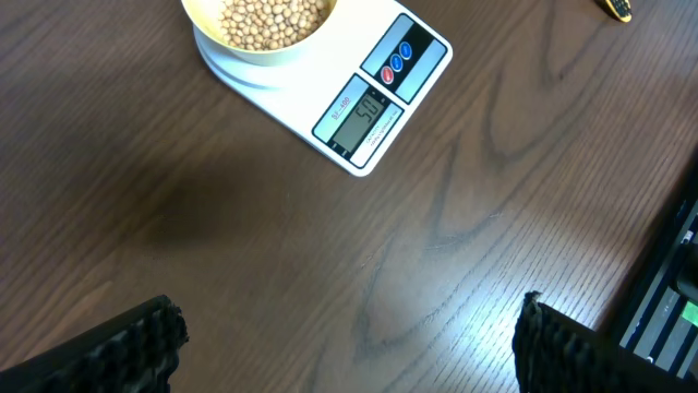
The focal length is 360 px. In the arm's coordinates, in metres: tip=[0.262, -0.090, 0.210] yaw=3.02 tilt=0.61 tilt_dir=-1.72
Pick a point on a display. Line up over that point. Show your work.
Display: at (362, 112)
Where the gripper would land: (345, 273)
Gap right in the picture ≈ 0.013 m
Gap up in the picture ≈ 0.139 m
Picture right, in the arm's axes = (cos(yaw), sin(yaw)) = (cos(3.02), sin(3.02)) = (-0.993, 0.121)
Picture up, in the arm's axes = (-sin(yaw), cos(yaw)) = (-0.121, -0.993)
Move = gap right × picture right + gap up × picture up = 0.013 × (-0.993, 0.121) + 0.139 × (-0.121, -0.993) = (-0.030, -0.136) m
Target = tip + move = (0.262, -0.090) + (-0.030, -0.136) = (0.232, -0.226) m
Length of the move = √((-0.030)² + (-0.136)²) = 0.139 m
Lined up already (within 0.02 m)? 0.139 ≥ 0.02, so no
